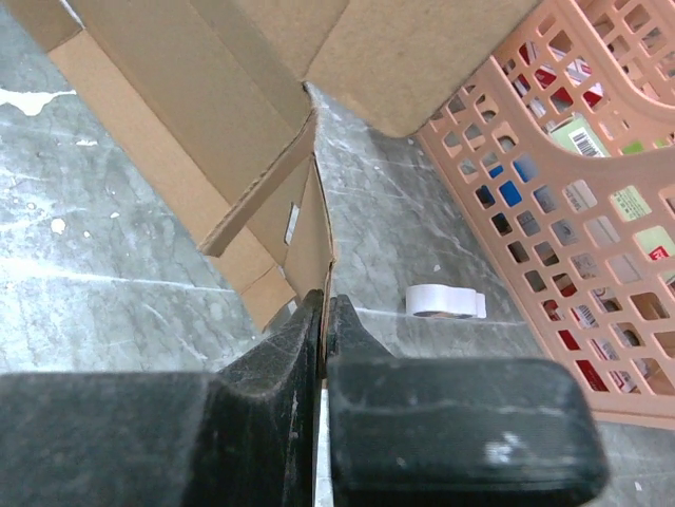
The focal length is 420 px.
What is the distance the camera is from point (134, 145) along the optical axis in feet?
0.810

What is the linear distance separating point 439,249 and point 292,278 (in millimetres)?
107

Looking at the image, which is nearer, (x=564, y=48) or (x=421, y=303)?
(x=421, y=303)

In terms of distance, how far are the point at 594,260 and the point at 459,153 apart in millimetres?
104

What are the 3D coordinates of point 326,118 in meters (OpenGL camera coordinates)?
(-0.013, 0.091, -0.287)

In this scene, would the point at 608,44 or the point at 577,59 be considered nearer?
the point at 577,59

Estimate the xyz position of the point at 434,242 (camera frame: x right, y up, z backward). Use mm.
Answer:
(60, 5, -280)

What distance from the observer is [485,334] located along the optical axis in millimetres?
270

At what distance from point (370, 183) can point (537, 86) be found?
0.138 meters

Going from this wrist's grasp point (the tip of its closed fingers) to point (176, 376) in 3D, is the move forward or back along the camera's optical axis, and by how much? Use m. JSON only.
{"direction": "back", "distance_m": 0.116}

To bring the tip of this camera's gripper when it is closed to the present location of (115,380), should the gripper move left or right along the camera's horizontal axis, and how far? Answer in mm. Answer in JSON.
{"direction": "left", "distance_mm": 16}

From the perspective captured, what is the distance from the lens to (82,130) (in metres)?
0.245

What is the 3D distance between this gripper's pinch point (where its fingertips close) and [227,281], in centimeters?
11.1

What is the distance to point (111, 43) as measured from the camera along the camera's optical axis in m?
0.235

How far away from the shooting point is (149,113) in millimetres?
251

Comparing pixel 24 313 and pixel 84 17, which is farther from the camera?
pixel 84 17

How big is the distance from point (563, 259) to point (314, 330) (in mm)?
177

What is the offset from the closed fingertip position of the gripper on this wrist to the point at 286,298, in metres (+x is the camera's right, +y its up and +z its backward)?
(-0.031, -0.010, -0.087)

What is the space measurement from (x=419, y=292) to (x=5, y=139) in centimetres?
25.1

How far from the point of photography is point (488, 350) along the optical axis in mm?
268

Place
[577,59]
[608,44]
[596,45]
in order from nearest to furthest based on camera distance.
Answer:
[596,45]
[577,59]
[608,44]

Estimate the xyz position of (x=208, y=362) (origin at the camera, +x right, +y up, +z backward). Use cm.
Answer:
(-7.5, -6.1, -22.6)

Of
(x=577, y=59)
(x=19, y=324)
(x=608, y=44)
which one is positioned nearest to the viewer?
(x=19, y=324)

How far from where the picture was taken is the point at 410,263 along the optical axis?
0.271 meters

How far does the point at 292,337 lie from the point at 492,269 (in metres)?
0.214

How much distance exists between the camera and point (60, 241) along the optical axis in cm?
22.5

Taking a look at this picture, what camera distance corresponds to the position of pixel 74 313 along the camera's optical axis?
0.217 metres
